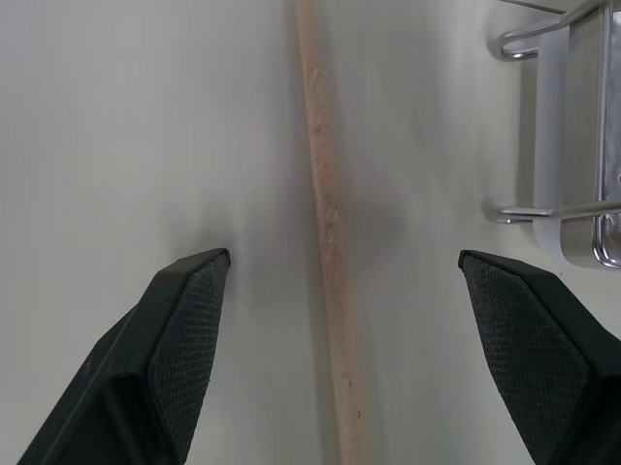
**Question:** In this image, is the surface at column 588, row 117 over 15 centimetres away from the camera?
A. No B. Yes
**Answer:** A. No

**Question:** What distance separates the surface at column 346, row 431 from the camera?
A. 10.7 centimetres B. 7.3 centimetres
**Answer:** A. 10.7 centimetres

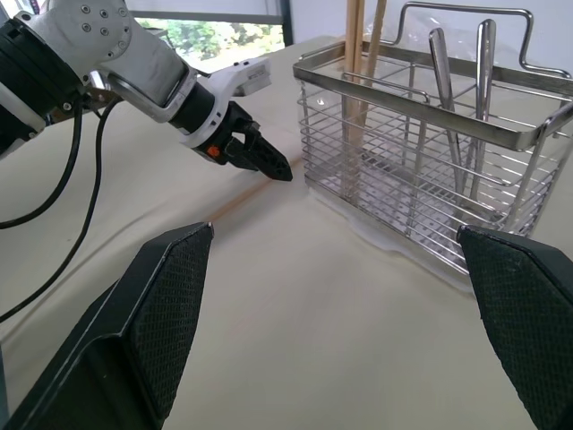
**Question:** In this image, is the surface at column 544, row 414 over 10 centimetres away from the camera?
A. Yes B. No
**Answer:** B. No

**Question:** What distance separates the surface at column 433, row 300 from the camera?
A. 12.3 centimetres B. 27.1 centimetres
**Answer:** B. 27.1 centimetres

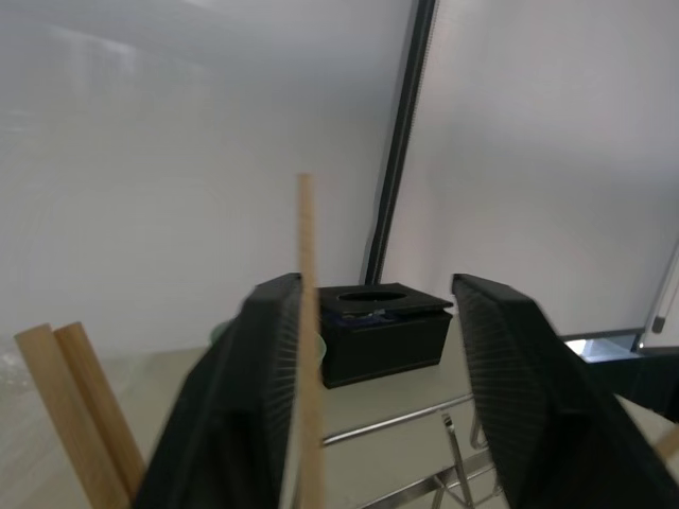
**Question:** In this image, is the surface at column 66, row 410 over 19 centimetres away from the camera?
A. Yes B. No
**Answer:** B. No

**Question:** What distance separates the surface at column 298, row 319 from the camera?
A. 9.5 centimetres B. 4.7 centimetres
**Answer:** A. 9.5 centimetres

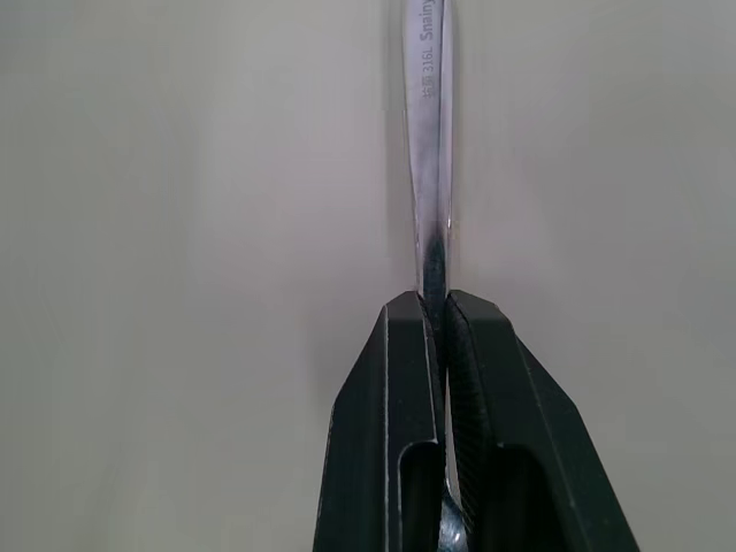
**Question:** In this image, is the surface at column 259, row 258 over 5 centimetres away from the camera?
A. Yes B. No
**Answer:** A. Yes

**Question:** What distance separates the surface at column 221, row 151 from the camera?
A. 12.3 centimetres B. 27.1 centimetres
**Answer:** A. 12.3 centimetres

